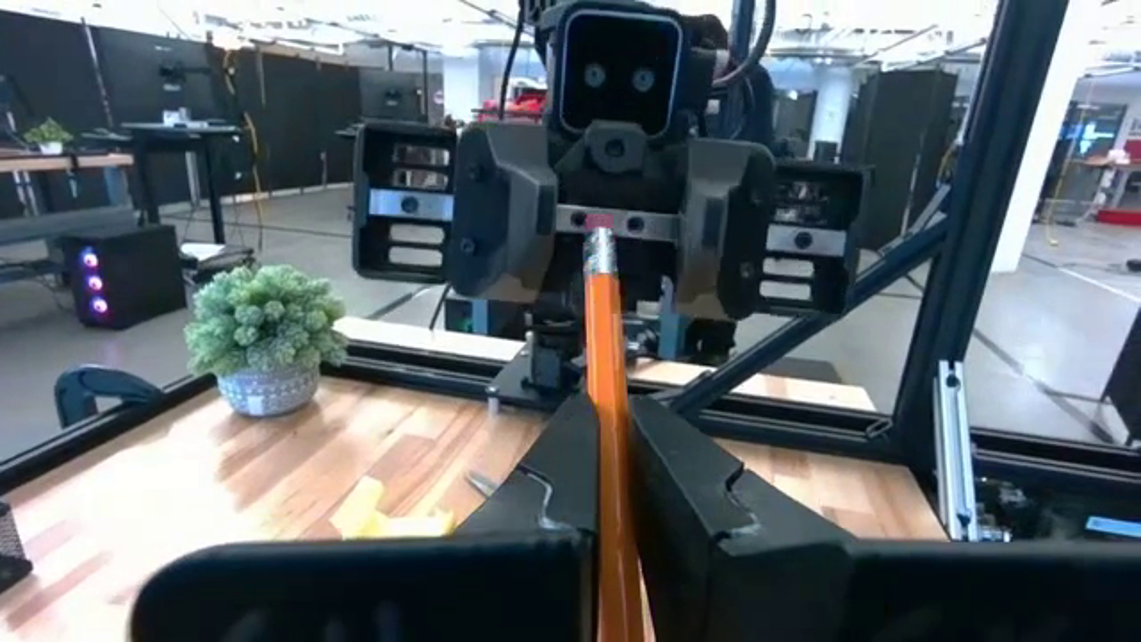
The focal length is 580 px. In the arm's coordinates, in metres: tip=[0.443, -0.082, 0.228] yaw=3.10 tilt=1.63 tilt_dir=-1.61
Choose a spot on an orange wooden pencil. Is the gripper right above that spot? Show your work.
Orange wooden pencil: at (610, 359)
Going straight down, the gripper lands at: (627, 426)
Gap right in the picture ≈ -0.004 m
Gap up in the picture ≈ 0.003 m
Picture right, in the arm's axes = (cos(yaw), sin(yaw)) = (cos(3.10), sin(3.10)) = (-0.999, 0.042)
Picture up, in the arm's axes = (-sin(yaw), cos(yaw)) = (-0.042, -0.999)
Move = gap right * picture right + gap up * picture up = -0.004 * (-0.999, 0.042) + 0.003 * (-0.042, -0.999) = (0.004, -0.003) m
Target = tip + move = (0.443, -0.082) + (0.004, -0.003) = (0.447, -0.085) m
Distance to move = sqrt(0.004^2 + (-0.003)^2) = 0.005 m
Lined up (within 0.02 m)? 0.005 < 0.02, so yes
